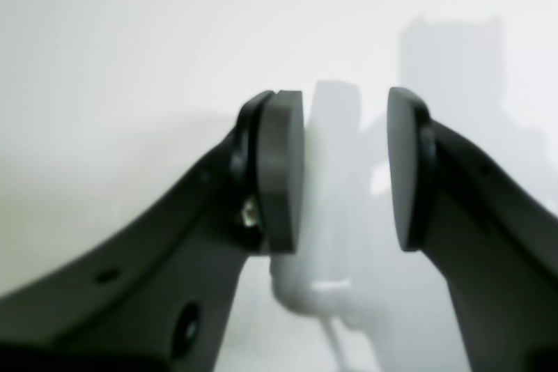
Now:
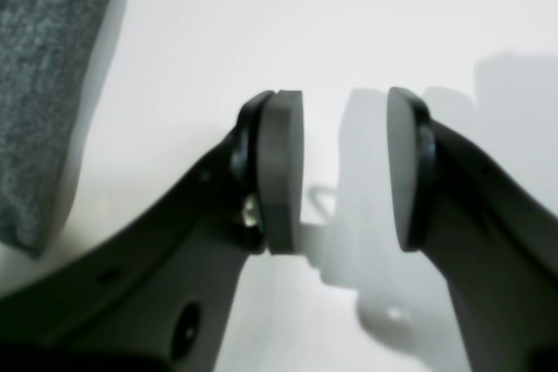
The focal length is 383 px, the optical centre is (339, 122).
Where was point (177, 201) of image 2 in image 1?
on the gripper
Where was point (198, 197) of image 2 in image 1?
on the gripper
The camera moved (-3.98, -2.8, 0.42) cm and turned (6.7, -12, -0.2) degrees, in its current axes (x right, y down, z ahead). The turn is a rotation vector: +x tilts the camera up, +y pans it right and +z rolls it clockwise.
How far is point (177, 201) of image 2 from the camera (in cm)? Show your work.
Match in image 1: it moves with the camera, so can't triangulate
Depth by eye ≈ 7.4 cm
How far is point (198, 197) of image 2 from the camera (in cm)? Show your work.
Match in image 1: it moves with the camera, so can't triangulate
Depth by eye ≈ 7.5 cm
